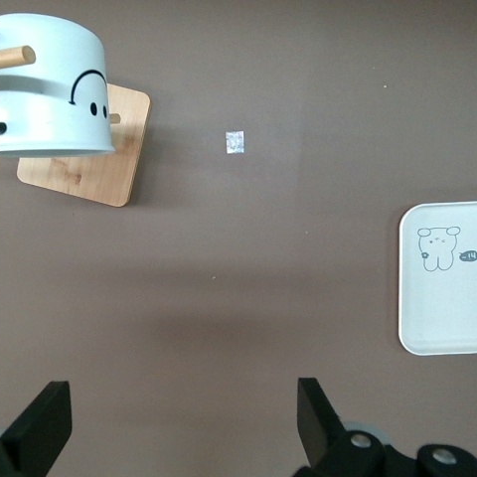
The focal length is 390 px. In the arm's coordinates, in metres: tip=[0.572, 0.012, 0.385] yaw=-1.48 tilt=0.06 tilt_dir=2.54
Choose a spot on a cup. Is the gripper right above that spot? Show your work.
Cup: at (40, 85)
Where the gripper would land: (215, 248)
Gap right in the image ≈ -0.103 m
Gap up in the image ≈ 0.155 m
Image right, in the arm's axes = (cos(yaw), sin(yaw)) = (cos(-1.48), sin(-1.48)) = (0.091, -0.996)
Image up, in the arm's axes = (-sin(yaw), cos(yaw)) = (0.996, 0.091)
Move = gap right × image right + gap up × image up = -0.103 × (0.091, -0.996) + 0.155 × (0.996, 0.091) = (0.145, 0.117) m
Goal = tip + move = (0.572, 0.012) + (0.145, 0.117) = (0.717, 0.129) m
Length of the move = √(0.145² + 0.117²) = 0.186 m
Lined up (within 0.02 m)? 0.186 ≥ 0.02, so no
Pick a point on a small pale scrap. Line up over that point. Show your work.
Small pale scrap: at (235, 142)
Where the gripper would land: (215, 248)
Gap right in the image ≈ 0.031 m
Gap up in the image ≈ 0.148 m
Image right, in the arm's axes = (cos(yaw), sin(yaw)) = (cos(-1.48), sin(-1.48)) = (0.091, -0.996)
Image up, in the arm's axes = (-sin(yaw), cos(yaw)) = (0.996, 0.091)
Move = gap right × image right + gap up × image up = 0.031 × (0.091, -0.996) + 0.148 × (0.996, 0.091) = (0.150, -0.017) m
Goal = tip + move = (0.572, 0.012) + (0.150, -0.017) = (0.722, -0.005) m
Length of the move = √(0.150² + (-0.017)²) = 0.151 m
Lined up before the move (within 0.02 m)? 0.151 ≥ 0.02, so no
